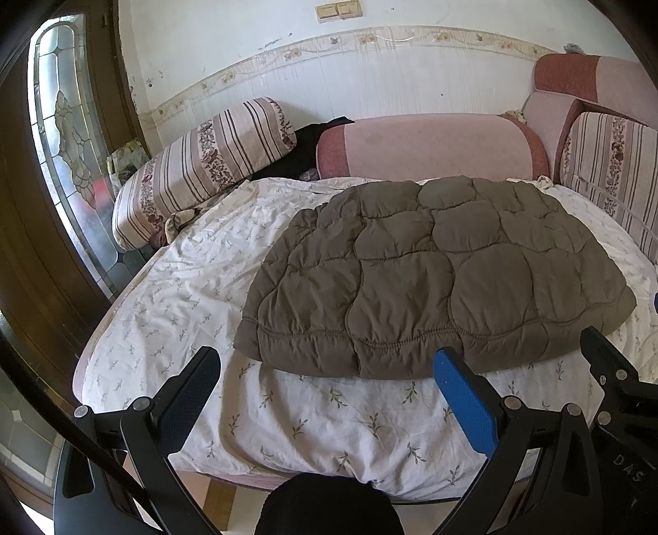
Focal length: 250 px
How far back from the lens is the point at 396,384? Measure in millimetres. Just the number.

240

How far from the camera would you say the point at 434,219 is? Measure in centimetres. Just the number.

30.7

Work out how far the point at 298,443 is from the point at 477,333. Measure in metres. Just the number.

0.198

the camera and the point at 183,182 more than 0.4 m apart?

Yep.

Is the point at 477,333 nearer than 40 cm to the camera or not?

Yep.

